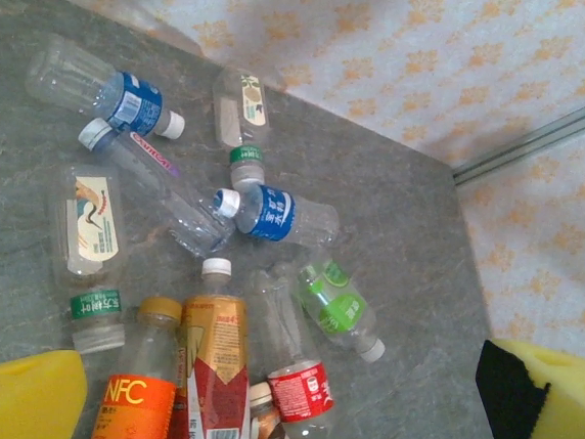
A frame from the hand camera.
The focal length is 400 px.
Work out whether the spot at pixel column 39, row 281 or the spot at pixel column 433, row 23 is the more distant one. The spot at pixel column 433, row 23 sits farther back.
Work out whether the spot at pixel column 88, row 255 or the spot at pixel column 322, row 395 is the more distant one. The spot at pixel column 322, row 395 sits farther back.
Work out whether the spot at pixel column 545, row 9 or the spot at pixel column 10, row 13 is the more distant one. The spot at pixel column 545, row 9 sits farther back.
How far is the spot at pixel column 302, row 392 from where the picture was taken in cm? It's about 41.0 cm away.
